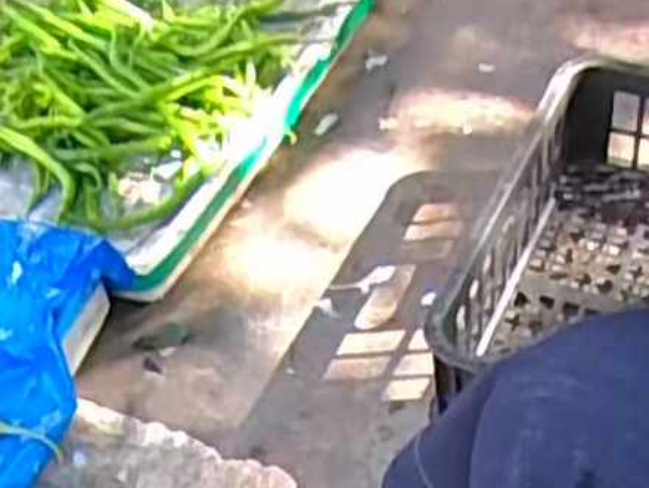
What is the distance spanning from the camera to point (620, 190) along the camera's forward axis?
1132 millimetres

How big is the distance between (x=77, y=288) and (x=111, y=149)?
24.1 cm

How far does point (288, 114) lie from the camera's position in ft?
3.995

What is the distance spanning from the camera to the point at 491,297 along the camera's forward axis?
3.233 feet

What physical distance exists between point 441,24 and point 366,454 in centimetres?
65.9

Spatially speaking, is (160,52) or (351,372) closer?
(351,372)

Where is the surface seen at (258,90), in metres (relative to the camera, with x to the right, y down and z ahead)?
(-0.073, -0.171, 1.208)

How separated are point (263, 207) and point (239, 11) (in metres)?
0.254

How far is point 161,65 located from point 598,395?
0.899 metres

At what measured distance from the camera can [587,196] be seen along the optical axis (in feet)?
3.689

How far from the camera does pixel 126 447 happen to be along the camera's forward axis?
952 mm

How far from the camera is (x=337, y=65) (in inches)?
51.61

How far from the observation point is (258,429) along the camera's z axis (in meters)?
0.961

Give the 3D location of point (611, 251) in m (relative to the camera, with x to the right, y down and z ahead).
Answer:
(0.287, 0.007, 1.074)

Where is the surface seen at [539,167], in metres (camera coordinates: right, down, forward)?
(0.208, -0.074, 1.044)

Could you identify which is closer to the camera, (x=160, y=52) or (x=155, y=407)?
(x=155, y=407)

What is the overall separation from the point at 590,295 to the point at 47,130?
578 mm

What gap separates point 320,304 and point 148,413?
0.632 feet

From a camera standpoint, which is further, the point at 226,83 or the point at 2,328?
the point at 226,83

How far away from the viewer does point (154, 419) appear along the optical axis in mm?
971

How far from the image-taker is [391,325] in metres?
1.030
